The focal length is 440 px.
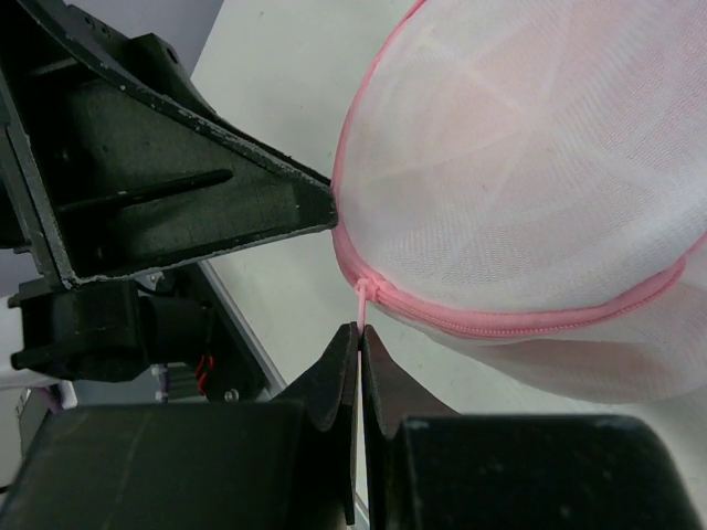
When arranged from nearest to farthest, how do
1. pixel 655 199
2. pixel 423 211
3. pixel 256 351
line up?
pixel 655 199 < pixel 423 211 < pixel 256 351

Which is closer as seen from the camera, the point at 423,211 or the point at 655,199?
the point at 655,199

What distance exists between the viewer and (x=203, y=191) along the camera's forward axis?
13.9 cm

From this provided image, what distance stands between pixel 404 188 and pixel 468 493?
0.12 metres

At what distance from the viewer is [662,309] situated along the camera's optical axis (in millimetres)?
190

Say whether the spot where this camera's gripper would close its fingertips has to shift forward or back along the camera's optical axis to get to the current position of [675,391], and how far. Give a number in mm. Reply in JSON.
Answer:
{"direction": "forward", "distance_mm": 53}

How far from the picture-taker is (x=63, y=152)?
0.431 feet

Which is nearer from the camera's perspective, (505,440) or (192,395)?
(505,440)

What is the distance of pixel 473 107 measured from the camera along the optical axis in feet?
0.44

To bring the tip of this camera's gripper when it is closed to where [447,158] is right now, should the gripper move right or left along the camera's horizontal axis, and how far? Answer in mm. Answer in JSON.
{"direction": "right", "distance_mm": 28}

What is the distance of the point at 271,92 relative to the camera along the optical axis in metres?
0.42

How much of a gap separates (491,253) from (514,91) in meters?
0.05

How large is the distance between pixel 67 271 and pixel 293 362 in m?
0.25

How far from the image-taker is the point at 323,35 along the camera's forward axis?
37.7 centimetres

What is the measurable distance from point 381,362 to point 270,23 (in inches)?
16.95

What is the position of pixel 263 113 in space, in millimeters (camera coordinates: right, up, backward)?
(-96, 154, -420)

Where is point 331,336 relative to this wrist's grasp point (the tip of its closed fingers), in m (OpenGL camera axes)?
(-0.023, -0.033, -0.194)

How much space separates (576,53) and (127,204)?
5.55 inches

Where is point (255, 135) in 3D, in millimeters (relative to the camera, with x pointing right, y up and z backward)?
(-105, 134, -425)

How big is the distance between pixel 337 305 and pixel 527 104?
9.40 inches

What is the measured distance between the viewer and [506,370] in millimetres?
250

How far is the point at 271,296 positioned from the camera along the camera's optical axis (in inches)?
15.42

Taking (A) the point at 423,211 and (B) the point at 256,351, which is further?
(B) the point at 256,351

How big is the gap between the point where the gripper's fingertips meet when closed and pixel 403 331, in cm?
15.7

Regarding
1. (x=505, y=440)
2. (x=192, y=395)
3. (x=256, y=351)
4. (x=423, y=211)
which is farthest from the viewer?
(x=192, y=395)

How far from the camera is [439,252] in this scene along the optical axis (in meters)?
0.13

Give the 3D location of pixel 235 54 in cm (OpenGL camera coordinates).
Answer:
(-13.5, 23.2, -46.0)
